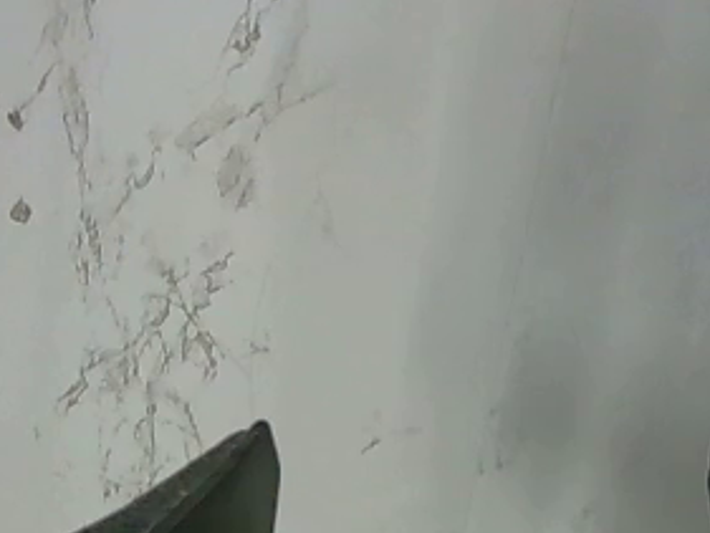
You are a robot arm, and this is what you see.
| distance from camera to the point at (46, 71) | 0.279 m |
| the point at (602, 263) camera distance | 0.160 m |
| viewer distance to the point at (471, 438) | 0.181 m |
